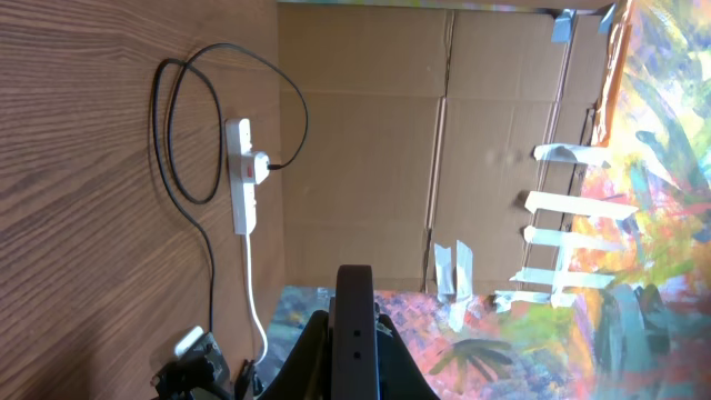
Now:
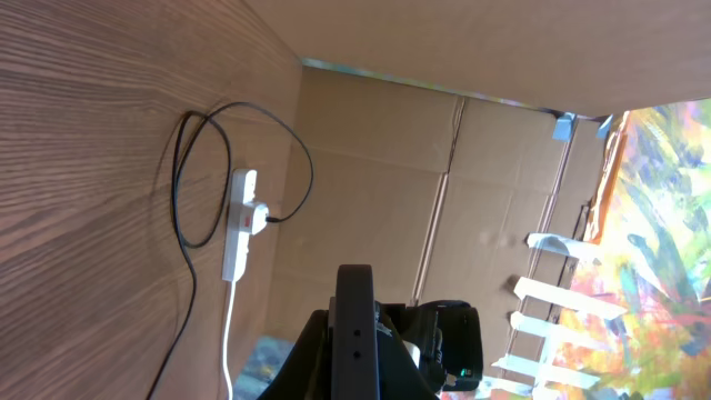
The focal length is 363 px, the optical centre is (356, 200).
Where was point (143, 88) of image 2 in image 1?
[108, 33]
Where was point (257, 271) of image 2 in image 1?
[268, 222]
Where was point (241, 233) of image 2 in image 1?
[245, 185]
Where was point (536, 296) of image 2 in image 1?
[547, 207]
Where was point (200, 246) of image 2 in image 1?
[207, 201]
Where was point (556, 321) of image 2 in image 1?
[568, 229]
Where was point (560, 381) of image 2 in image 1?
[576, 285]
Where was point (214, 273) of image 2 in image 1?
[227, 228]
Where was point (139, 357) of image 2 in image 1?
[170, 313]
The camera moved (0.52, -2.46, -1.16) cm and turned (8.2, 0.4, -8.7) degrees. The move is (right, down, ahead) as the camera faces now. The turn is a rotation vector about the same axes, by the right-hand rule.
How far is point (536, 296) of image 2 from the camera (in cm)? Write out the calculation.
Match in image 1: (547, 207)
Lens distortion: small
Without the rotation = (547, 207) rotated by (-8.2, -0.4, 8.7) degrees = (540, 288)
Parallax in y = 288 - 296 = -8 px, too small to triangulate
Depth ~ 105.4 cm
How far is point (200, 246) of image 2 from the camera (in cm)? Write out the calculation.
Match in image 1: (207, 201)
Lens distortion: small
Without the rotation = (207, 201) rotated by (-8.2, -0.4, 8.7) degrees = (201, 230)
Parallax in y = 230 - 246 = -16 px
Pixels from centre = 230 - 200 = 30 px
Depth = (focal length * move down - pixels from centre * move ahead) / parallax = (363 * (-2.46) - 30 * (-1.16)) / (-16) = (-892.98 - (-34.8)) / (-16) = -858.18 / (-16) = 53.6 cm
